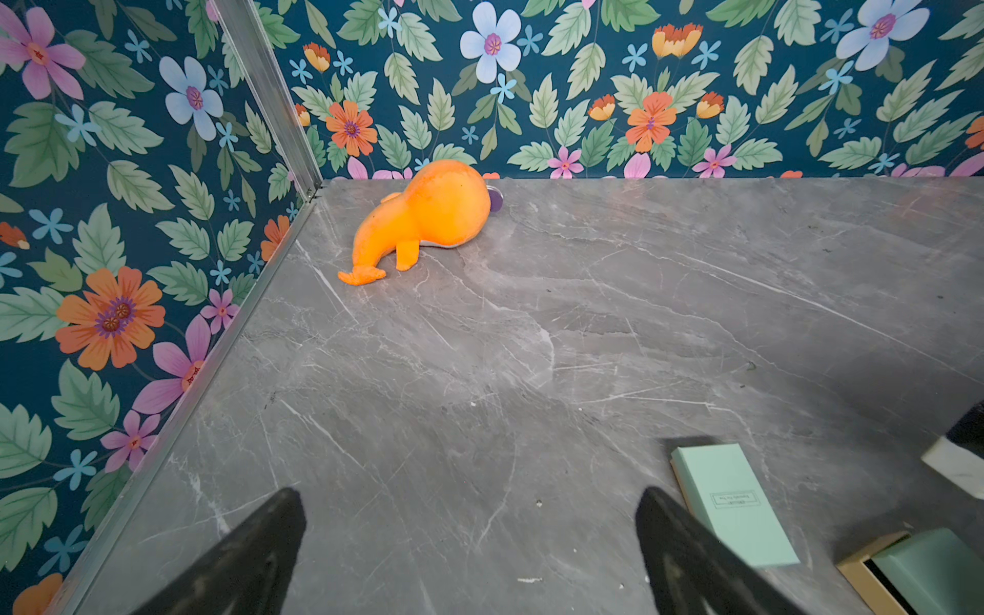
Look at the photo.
The mint-green box at (725, 498) would end up on which side, right or left, if the picture were turned through 360°?
Right.
To push the mint-green box at (725, 498) off the nearer of the photo's left and right edges, which side of it do I poke, left or right?
Left.
